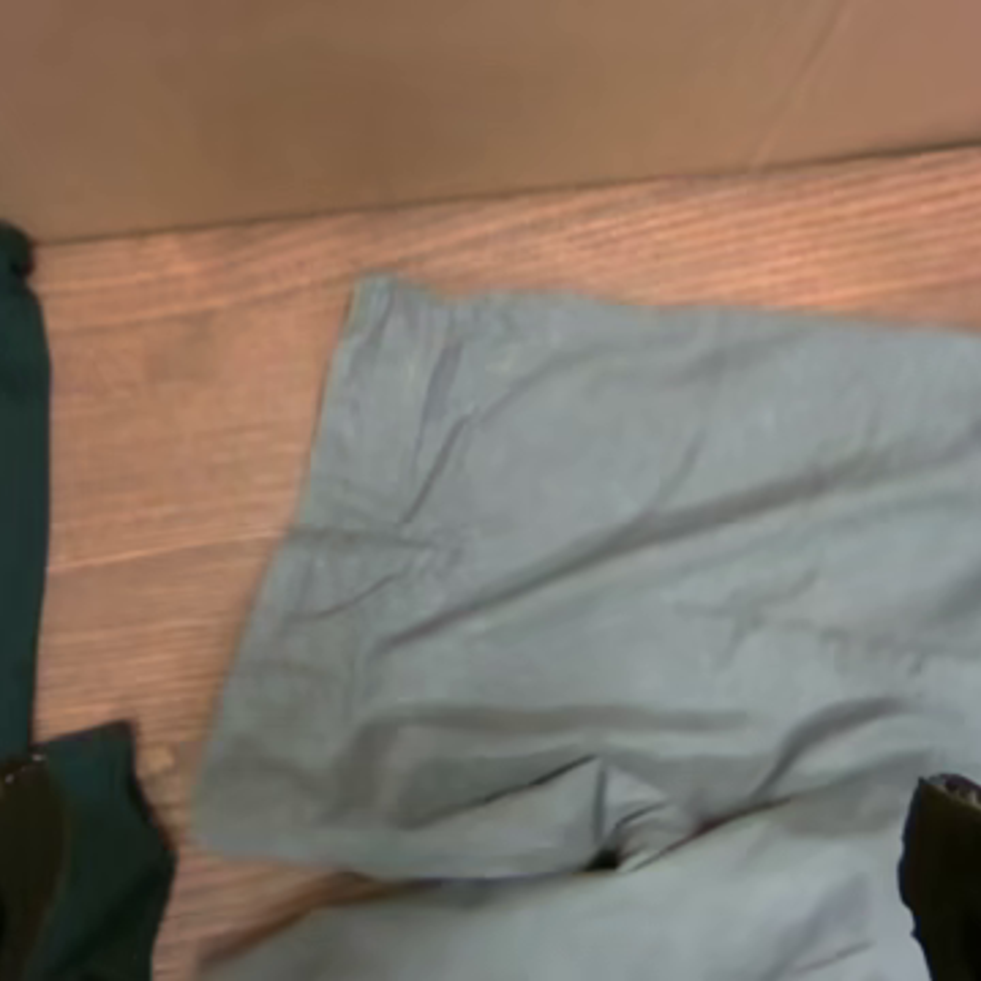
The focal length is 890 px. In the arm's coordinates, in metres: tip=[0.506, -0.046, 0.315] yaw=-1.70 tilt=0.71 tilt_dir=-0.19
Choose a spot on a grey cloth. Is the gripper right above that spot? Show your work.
Grey cloth: at (731, 562)
Spot straight below the gripper: (448, 740)
Error right in the image ~ 0.134 m
Error up in the image ~ 0.085 m
Image right, in the arm's axes = (cos(yaw), sin(yaw)) = (cos(-1.70), sin(-1.70)) = (-0.129, -0.992)
Image up, in the arm's axes = (-sin(yaw), cos(yaw)) = (0.992, -0.129)
Move = error right * image right + error up * image up = 0.134 * (-0.129, -0.992) + 0.085 * (0.992, -0.129) = (0.067, -0.144) m
New position = tip + move = (0.506, -0.046) + (0.067, -0.144) = (0.573, -0.190) m
Distance to move = sqrt(0.067**2 + (-0.144)**2) = 0.159 m
Lined up (within 0.02 m)? 0.159 >= 0.02, so no
